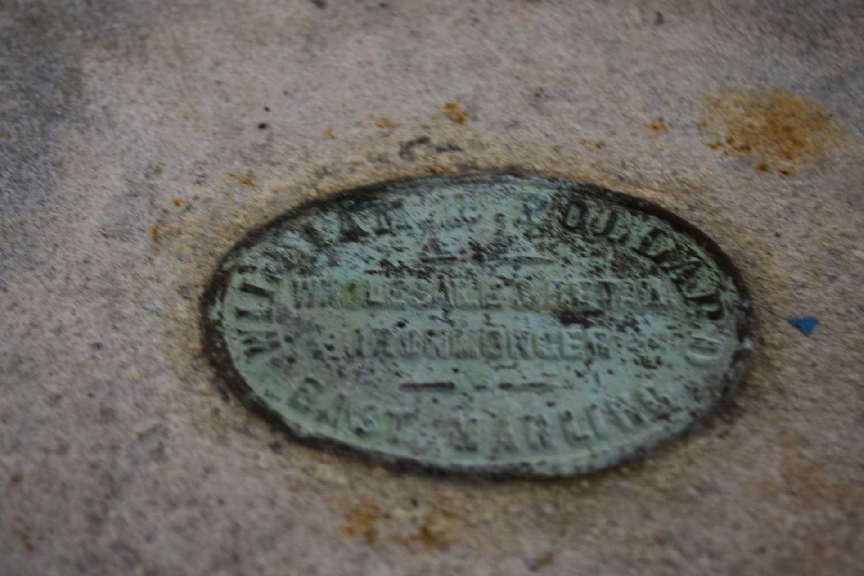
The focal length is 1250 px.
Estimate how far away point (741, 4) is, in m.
0.267
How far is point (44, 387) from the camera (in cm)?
20.0
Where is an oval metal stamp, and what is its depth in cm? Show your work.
Position in the image: (479, 322)
Edge pixels: (203, 313), (747, 330)
Apparent size = √((747 - 203)² + (330 - 313)²) = 544 px
True size ≈ 9.0 cm
Distance from the camera = focal length × true size / apparent size = 1250 × 9.0 / 544 = 20.7 cm
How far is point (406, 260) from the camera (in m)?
0.217
